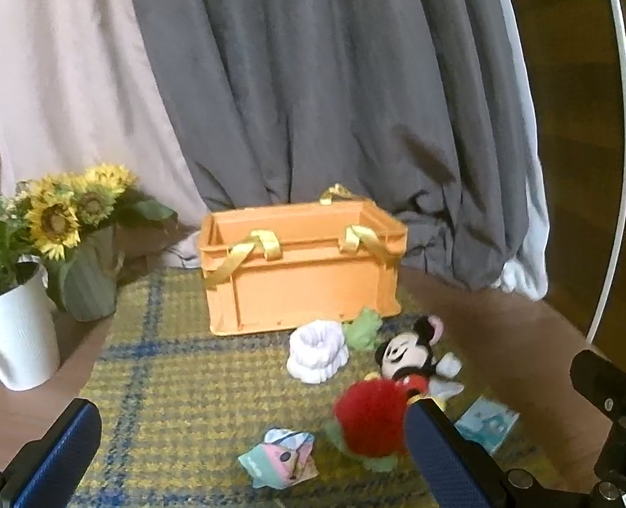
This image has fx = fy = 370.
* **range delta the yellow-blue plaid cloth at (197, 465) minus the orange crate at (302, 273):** -0.202 m
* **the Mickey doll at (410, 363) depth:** 0.378 m
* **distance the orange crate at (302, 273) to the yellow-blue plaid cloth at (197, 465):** 0.281 m
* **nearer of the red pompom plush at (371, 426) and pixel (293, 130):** the red pompom plush at (371, 426)
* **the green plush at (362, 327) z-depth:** 0.481 m
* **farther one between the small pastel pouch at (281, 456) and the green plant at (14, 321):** the green plant
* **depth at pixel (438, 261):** 0.714 m
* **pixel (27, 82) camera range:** 0.487 m
